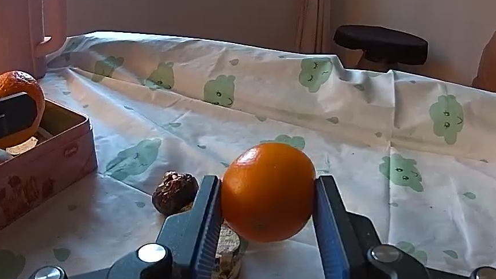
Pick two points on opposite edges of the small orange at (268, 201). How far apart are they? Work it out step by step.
True span ≈ 3.4 cm
Opposite edges: (268, 142), (268, 241)
Apparent span = 241 − 142 = 99 px
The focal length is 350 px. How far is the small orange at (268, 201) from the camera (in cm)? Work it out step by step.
Distance = focal length × true span ÷ apparent span = 350 × 3.4 ÷ 99 = 12.0 cm
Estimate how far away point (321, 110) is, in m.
0.41
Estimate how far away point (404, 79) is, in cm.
42.7
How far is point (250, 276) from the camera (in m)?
0.20
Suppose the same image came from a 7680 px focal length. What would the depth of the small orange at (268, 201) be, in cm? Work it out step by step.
Distance = focal length × true span ÷ apparent span = 7680 × 3.4 ÷ 99 = 263.8 cm
